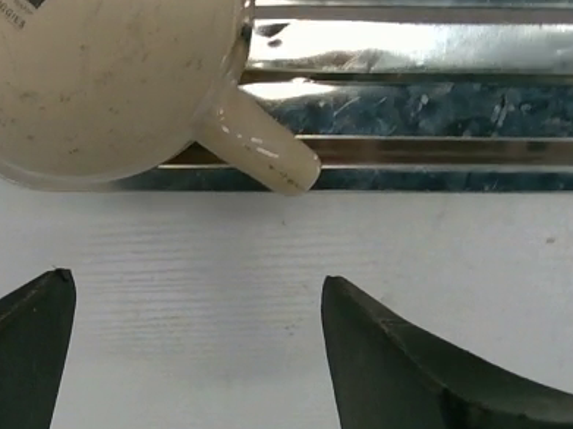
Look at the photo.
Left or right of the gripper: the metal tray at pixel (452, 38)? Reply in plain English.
With the gripper as reference, the metal tray at pixel (452, 38) sits to the right.
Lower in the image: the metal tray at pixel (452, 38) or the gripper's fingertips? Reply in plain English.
The gripper's fingertips are lower in the image.
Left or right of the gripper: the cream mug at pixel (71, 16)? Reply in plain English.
With the gripper as reference, the cream mug at pixel (71, 16) sits to the left.
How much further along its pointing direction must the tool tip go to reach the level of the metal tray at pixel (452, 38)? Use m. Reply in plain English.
Along where the gripper points, the separation between its tips and the metal tray at pixel (452, 38) is 0.111 m.
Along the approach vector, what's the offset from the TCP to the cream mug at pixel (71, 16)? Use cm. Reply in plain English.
The fingertips would draw level with the cream mug at pixel (71, 16) after a forward move of 3.8 cm.
